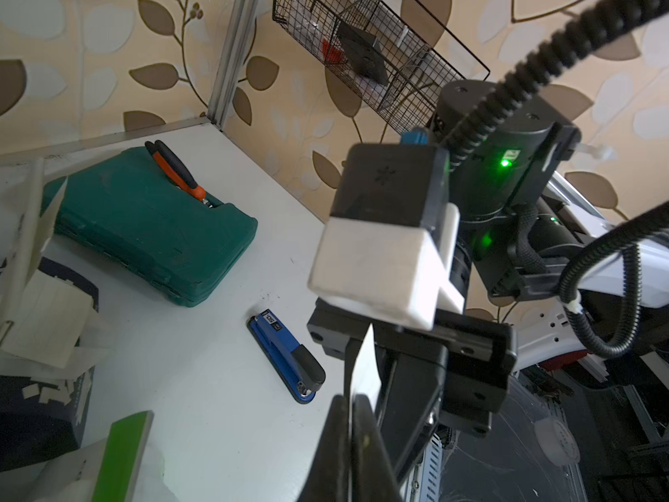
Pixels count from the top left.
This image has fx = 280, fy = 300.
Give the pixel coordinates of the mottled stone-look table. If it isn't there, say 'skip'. skip
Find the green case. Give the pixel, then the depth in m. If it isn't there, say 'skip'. column 146, row 221, 0.43 m
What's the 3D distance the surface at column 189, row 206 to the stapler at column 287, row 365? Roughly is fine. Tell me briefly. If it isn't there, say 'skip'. 0.30 m or so.
